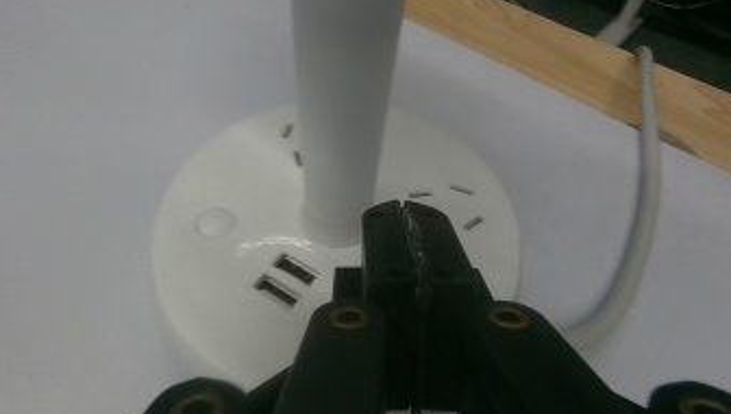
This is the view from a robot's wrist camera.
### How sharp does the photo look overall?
Slightly soft and grainy

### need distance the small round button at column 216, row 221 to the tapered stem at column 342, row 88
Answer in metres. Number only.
0.068

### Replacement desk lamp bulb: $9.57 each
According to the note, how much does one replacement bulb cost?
One replacement bulb costs $9.57.

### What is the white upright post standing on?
The post stands on a round white base.

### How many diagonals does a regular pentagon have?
Five diagonals

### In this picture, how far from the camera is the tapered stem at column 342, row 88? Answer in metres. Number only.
0.101

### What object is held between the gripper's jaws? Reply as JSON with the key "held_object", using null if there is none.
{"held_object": null}

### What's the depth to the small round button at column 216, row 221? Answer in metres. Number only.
0.146

